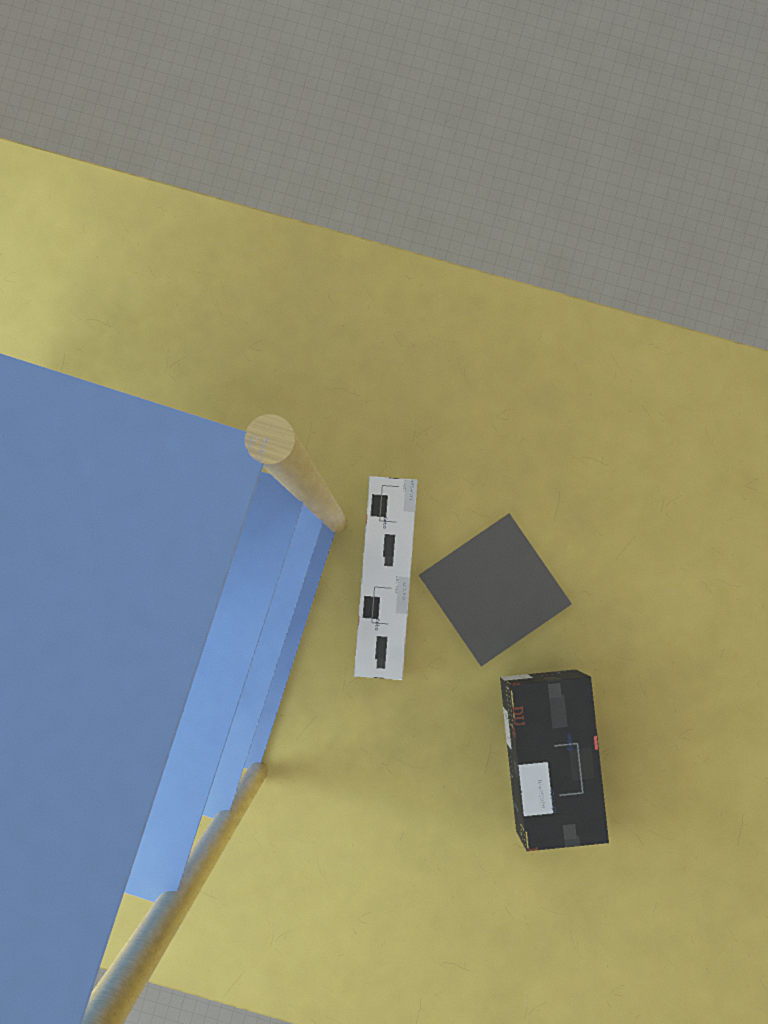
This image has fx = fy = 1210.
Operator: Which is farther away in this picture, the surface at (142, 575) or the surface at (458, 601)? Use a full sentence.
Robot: As for the surface at (142, 575) and the surface at (458, 601), the farther away is the surface at (458, 601).
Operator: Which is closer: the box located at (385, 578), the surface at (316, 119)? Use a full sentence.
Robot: Looking at the box located at (385, 578) and the surface at (316, 119), what sits nearer the lens is the box located at (385, 578).
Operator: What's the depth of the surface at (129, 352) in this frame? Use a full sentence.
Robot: The range from the camera to the surface at (129, 352) is 115.1 centimeters.
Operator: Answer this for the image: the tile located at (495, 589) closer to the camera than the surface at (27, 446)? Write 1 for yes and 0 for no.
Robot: 0
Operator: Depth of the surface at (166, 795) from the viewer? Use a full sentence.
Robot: The range from the camera to the surface at (166, 795) is 66.6 centimeters.
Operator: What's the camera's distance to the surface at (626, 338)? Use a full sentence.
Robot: The surface at (626, 338) is at a depth of 115.3 centimeters.
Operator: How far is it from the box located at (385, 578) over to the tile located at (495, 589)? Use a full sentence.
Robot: The segment joining the box located at (385, 578) and the tile located at (495, 589) has a length of 10.9 centimeters.
